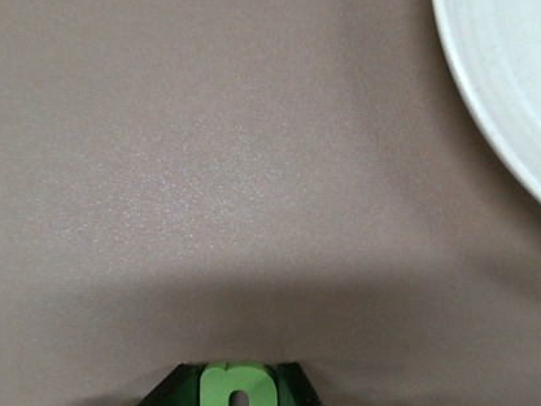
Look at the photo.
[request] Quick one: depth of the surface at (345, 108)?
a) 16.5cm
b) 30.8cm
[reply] a
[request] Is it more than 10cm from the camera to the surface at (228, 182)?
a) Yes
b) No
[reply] a
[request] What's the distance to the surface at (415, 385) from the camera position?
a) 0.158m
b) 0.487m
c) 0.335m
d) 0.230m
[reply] a
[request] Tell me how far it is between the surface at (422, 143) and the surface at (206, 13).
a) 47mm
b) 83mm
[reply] b
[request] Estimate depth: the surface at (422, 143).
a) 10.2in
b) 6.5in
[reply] b
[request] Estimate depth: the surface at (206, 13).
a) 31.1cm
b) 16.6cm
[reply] b
